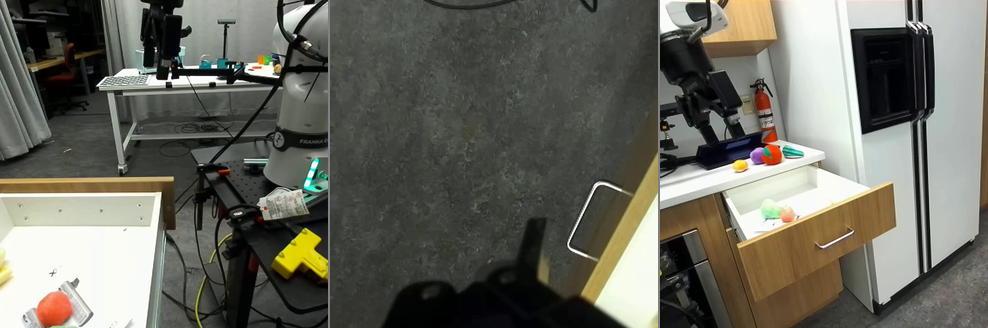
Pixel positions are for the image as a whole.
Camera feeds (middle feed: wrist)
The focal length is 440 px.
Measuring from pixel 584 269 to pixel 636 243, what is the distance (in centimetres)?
8.7

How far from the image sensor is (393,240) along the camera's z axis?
1733mm

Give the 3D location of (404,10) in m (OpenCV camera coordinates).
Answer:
(-0.241, -0.428, 1.315)

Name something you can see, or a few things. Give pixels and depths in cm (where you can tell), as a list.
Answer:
- silver handle [581, 214]
- drawer [657, 178]: 38.0 cm

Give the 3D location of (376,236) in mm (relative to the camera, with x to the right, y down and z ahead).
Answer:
(-427, 269, 1749)

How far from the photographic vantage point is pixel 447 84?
136.4cm

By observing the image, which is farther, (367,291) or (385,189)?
(367,291)

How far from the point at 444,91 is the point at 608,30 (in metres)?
0.524

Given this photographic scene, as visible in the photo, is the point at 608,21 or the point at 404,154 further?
the point at 404,154

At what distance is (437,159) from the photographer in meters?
1.496

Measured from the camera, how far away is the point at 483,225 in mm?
1551

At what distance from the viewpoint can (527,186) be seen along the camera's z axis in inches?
55.86

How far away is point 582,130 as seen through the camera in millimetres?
1271

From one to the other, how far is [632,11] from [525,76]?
1.130ft

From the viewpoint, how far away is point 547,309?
0.095m

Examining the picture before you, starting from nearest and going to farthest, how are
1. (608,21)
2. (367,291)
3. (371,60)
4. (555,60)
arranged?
(608,21) → (555,60) → (371,60) → (367,291)

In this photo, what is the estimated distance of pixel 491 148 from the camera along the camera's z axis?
140.3 centimetres

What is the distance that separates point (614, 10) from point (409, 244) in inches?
43.47
